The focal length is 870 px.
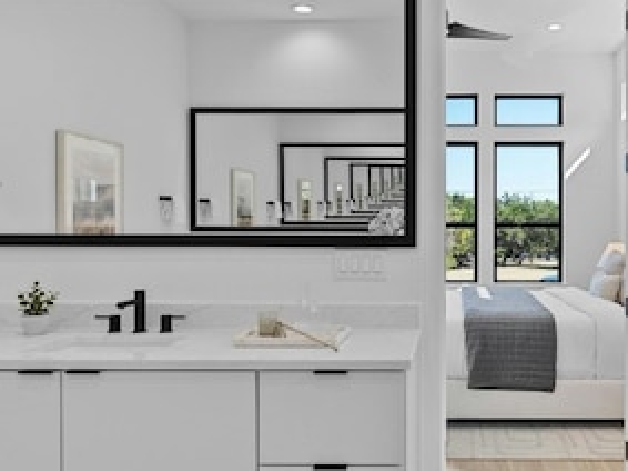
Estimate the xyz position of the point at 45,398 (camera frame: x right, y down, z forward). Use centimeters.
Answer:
(-72, 44, 251)

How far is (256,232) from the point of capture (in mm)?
3161

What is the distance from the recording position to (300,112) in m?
3.12

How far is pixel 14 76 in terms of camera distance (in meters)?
3.22

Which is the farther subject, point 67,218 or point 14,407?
point 67,218

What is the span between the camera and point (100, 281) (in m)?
3.24

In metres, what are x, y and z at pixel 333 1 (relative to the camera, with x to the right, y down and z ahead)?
(0.07, -0.82, 3.06)

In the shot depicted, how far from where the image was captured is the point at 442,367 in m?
3.11

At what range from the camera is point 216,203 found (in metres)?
3.18

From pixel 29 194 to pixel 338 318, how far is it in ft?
3.83

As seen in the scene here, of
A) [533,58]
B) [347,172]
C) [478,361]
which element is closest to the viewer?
[347,172]

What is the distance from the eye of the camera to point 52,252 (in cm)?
326

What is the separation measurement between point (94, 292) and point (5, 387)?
756 mm

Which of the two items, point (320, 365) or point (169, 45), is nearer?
point (320, 365)

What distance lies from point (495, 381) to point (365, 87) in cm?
219

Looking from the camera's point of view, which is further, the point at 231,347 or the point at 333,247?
the point at 333,247

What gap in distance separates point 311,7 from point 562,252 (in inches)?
202

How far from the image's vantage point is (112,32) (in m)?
3.18

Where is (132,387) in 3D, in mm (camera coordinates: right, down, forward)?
(-484, 413, 2470)

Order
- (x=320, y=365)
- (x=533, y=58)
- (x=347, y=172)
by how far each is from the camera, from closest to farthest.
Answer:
(x=320, y=365)
(x=347, y=172)
(x=533, y=58)

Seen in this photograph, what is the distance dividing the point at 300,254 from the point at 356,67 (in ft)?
2.26

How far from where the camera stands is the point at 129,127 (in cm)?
321

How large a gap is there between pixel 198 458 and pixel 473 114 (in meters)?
5.77
